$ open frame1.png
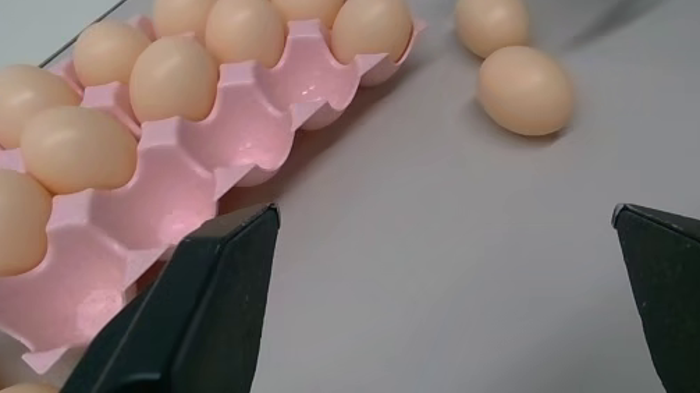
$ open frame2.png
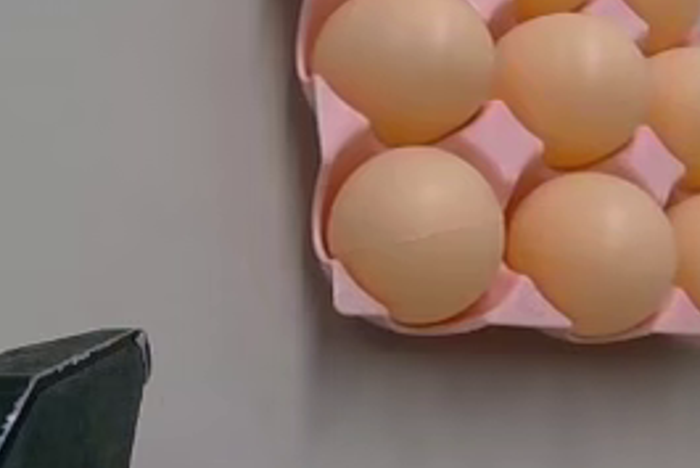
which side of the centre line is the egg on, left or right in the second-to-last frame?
right

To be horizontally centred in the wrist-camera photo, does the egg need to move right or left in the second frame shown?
left

